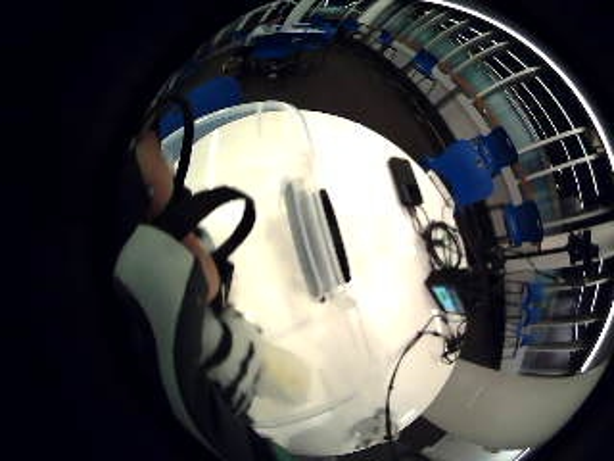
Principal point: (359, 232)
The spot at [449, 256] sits 46 cm from the camera.
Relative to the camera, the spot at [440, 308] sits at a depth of 38 cm.
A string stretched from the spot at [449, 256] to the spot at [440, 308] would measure 17 cm.
